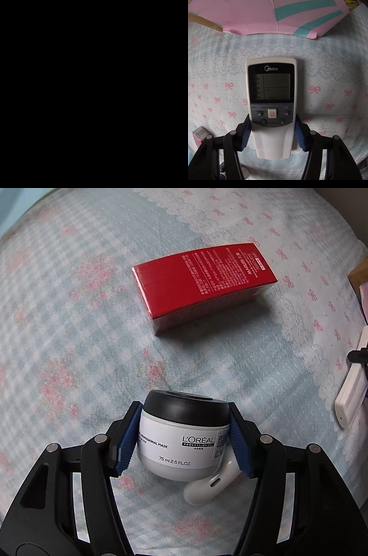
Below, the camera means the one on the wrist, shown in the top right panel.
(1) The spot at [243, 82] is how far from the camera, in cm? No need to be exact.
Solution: Approximately 11 centimeters.
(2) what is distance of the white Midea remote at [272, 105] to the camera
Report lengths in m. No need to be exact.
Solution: Approximately 0.09 meters.
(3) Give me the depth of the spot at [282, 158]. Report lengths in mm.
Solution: Approximately 110 millimeters.
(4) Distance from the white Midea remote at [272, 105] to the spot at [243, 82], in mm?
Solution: Approximately 53 millimeters.
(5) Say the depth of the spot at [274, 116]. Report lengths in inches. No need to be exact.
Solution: Approximately 4 inches.
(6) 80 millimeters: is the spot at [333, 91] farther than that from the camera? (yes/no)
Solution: Yes.
